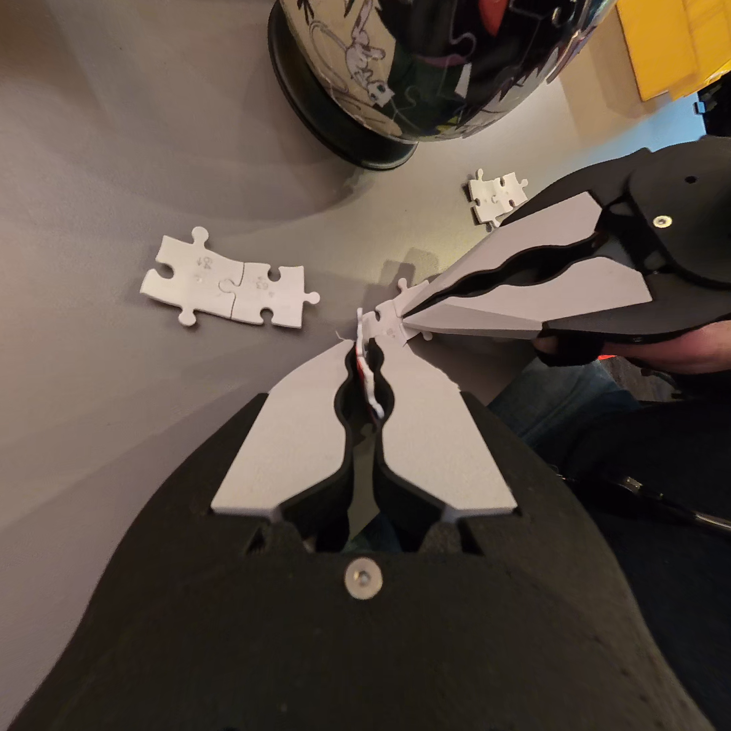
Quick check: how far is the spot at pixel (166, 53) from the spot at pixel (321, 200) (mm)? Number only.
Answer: 78
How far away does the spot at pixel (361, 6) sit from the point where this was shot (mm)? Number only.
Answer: 91
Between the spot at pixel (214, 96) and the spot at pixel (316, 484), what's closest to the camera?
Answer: spot at pixel (316, 484)
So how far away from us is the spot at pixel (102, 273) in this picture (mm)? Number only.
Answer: 108
